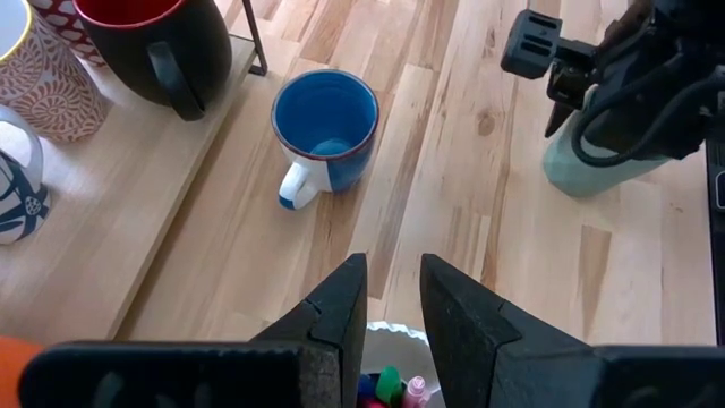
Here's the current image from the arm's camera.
how far up or down should you move the gripper, in its own frame, to line up on the pen holder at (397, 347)?
I'd say 10.1 cm down.

Tell me how far the end effector's fingertips are from the blue-and-white handled mug at (325, 111).
roughly 26.7 cm

How deep is the pen holder relative to the fingertips, in the gripper's pointing direction?
The pen holder is 8.4 cm ahead.

